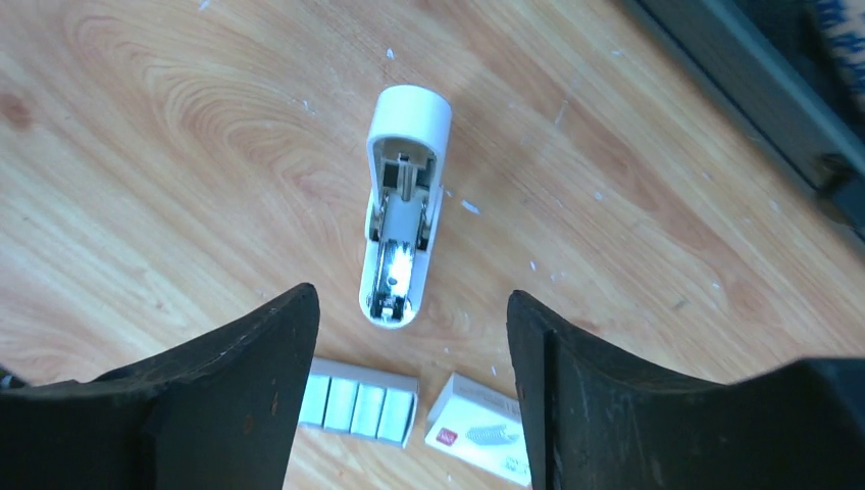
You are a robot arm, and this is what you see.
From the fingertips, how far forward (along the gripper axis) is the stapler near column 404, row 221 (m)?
0.034 meters in the pointing direction.
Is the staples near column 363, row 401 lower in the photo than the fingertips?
Yes.
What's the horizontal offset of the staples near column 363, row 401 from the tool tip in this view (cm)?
Estimate: 2.3 centimeters to the left.
